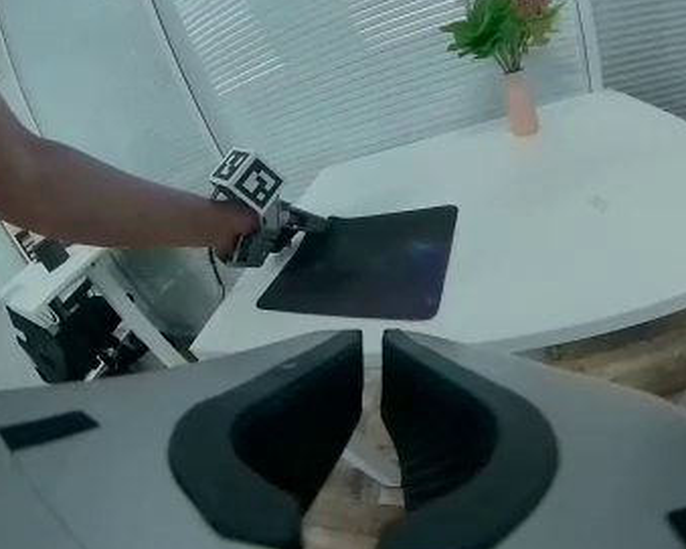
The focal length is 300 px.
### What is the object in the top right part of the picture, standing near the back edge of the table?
It is a pink vase holding a plant with green leaves.

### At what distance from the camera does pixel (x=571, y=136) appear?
42.3 cm.

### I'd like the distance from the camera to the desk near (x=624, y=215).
26.9 cm.

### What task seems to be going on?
Someone seems to be using a hand-held gripper to handle a dark mat on a white table.

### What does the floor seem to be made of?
Wood or wood-look planks

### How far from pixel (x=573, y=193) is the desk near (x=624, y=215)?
8.1 cm.

